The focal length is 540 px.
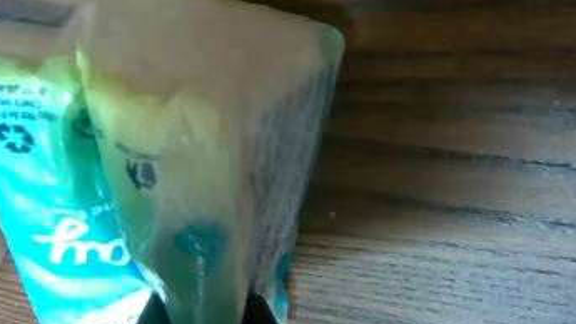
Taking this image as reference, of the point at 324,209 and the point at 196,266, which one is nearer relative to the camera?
the point at 196,266

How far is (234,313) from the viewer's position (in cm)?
7.5

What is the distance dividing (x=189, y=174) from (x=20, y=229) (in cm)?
3.9

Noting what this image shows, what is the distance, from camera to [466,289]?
9.2 centimetres

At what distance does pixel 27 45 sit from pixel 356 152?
0.161ft

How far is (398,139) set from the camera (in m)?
0.078

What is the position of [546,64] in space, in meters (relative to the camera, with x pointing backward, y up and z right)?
(-0.065, 0.011, 0.030)

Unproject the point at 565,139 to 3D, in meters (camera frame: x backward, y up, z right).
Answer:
(-0.071, 0.003, 0.034)

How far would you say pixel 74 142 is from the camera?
0.240 feet

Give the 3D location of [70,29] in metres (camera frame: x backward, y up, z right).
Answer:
(-0.070, 0.018, -0.030)

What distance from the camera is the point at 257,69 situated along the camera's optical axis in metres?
0.066

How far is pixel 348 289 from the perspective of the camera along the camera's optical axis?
3.99 inches

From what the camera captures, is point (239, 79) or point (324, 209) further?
point (324, 209)

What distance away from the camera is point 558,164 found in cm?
7.3

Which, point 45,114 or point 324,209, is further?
point 324,209

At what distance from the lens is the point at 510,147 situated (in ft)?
0.241

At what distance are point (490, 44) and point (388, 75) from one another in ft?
0.042

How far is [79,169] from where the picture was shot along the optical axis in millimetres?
76

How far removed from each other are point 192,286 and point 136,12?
1.47 inches

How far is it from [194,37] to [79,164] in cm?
2.6
